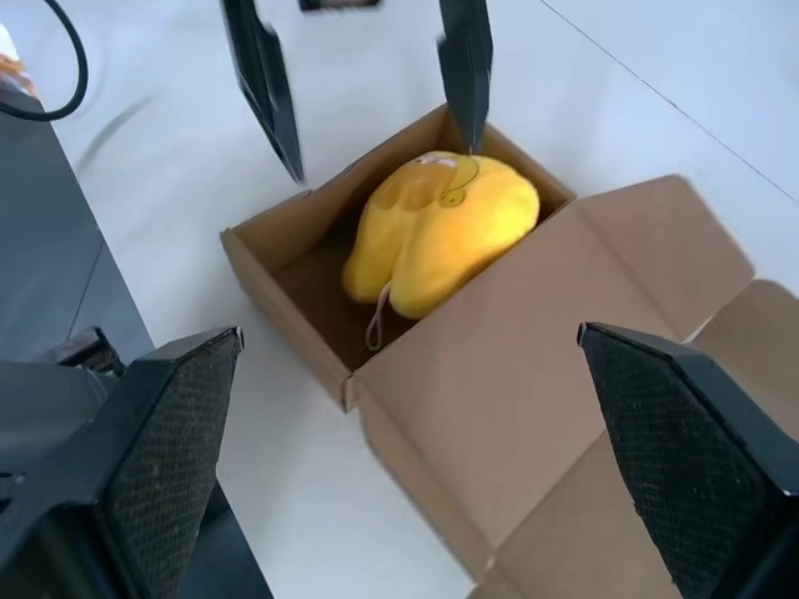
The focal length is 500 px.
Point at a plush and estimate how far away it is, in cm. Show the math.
Position in the image: (447, 211)
Opposite edges: (347, 294), (506, 166)
Span in pixels = √((506 - 347)² + (294 - 166)²) = 204 px
True span ≈ 10.0 cm
Distance = focal length · true span / span in pixels = 500 · 10.0 / 204 = 24.5 cm
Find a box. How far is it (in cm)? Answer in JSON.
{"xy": [478, 406], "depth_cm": 19.1}
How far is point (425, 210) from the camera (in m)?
0.23
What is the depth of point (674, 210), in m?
0.24
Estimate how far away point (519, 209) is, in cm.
22.8
